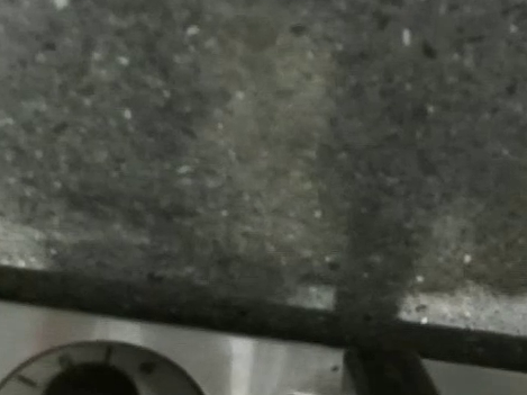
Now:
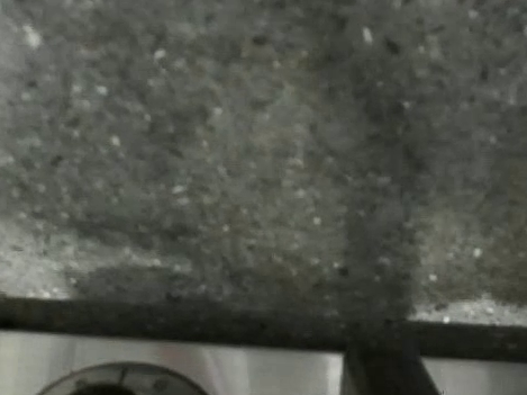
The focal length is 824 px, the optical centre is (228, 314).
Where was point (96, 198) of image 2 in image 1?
[94, 170]
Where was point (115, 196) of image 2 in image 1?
[115, 170]
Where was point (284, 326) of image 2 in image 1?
[264, 315]
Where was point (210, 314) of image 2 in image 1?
[191, 297]
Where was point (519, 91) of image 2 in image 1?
out of view
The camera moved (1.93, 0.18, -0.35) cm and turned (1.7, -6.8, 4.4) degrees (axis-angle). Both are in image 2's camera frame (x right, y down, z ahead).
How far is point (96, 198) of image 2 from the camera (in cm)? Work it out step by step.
Match in image 1: (94, 170)
Lens distortion: small
Without the rotation = (94, 170) rotated by (-1.7, 6.8, -4.4) degrees = (184, 204)
Parallax in x = 184 - 96 = 88 px
Pixels from centre = 184 - 228 = -44 px
Depth = (focal length · move right - pixels from centre · move ahead) / parallax = (824 · 1.93 - (-44) · (-0.35)) / 88 = (1590.32 - 15.4) / 88 = 1574.92 / 88 = 17.9 cm
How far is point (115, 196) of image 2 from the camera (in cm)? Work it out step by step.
Match in image 1: (115, 170)
Lens distortion: small
Without the rotation = (115, 170) rotated by (-1.7, 6.8, -4.4) degrees = (204, 202)
Parallax in x = 204 - 115 = 89 px
Pixels from centre = 204 - 228 = -24 px
Depth = (focal length · move right - pixels from centre · move ahead) / parallax = (824 · 1.93 - (-24) · (-0.35)) / 89 = (1590.32 - 8.4) / 89 = 1581.92 / 89 = 17.8 cm
